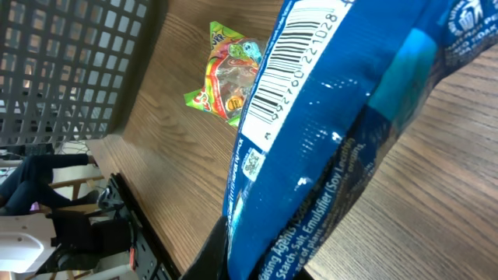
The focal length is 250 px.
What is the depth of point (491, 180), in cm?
19.4
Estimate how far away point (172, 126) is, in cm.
46.2
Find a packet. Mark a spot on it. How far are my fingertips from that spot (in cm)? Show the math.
Where the fingertips would meet: at (246, 231), depth: about 9.5 cm
Packet: at (236, 57), depth: about 30.8 cm
Forward = object depth - fingertip depth = 30.8 - 9.5 = 21.3 cm
Right of the fingertips: about -1.3 cm
Down from the fingertips: about -13.4 cm
Total distance = sqrt(forward^2 + right^2 + down^2) = sqrt(21.3^2 + (-1.3)^2 + (-13.4)^2) = 25.2 cm
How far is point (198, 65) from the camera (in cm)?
42.3
